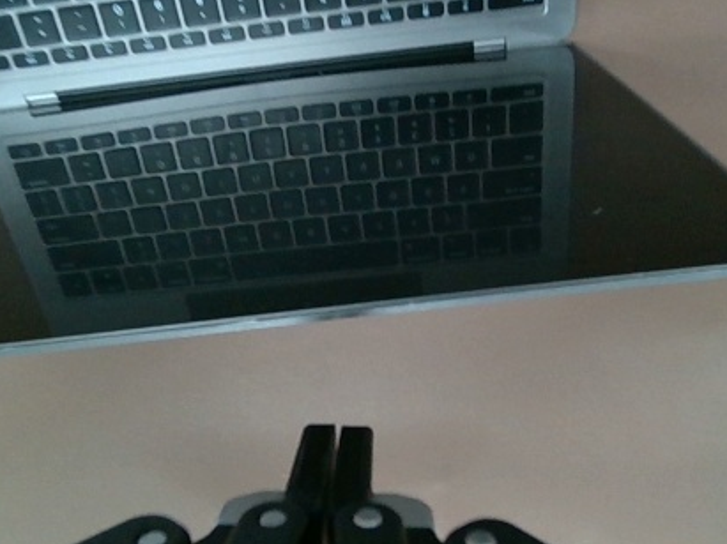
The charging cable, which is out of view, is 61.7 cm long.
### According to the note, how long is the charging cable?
The charging cable is 61.7 cm long.

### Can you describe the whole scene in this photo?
An open laptop lies on a plain pinkish-beige surface, with its glossy dark screen flat and reflecting the keyboard. Part of the real keyboard shows at the top of the view. At the bottom, a black gripper with closed jaws points toward the laptop.

### what is distance of the surface at (639, 188) to the camera
Answer in a sentence.
In this image, the depth of the surface at (639, 188) is roughly 18.9 cm.

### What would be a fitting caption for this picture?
A black gripper faces an open laptop whose dark screen mirrors its keyboard.

### How far does the screen at pixel (347, 218) lie from the point of view of this shot? Answer in a sentence.
The camera is separated from the screen at pixel (347, 218) by 20.2 cm.

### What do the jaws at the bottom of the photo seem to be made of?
Black plastic or coated metal

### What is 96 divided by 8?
96 divided by 8 is 12.

### Tell me how far it is between the surface at (103, 511) and the screen at pixel (347, 218). Answer in a sentence.
The surface at (103, 511) and the screen at pixel (347, 218) sit about 40.8 cm from each other.

